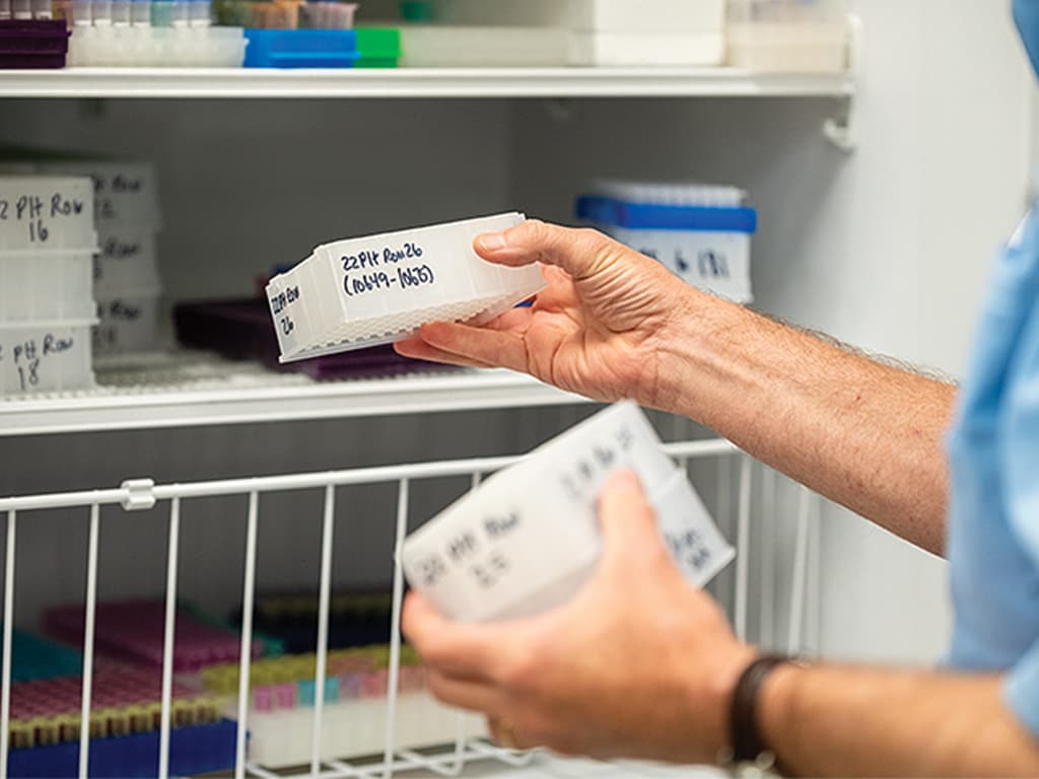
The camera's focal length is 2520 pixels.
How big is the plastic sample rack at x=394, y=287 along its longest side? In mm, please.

149 mm

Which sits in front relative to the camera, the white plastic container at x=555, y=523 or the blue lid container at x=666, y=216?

the white plastic container

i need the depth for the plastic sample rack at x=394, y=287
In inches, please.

54.0 in

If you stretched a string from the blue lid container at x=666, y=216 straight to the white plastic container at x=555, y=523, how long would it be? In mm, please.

603 mm

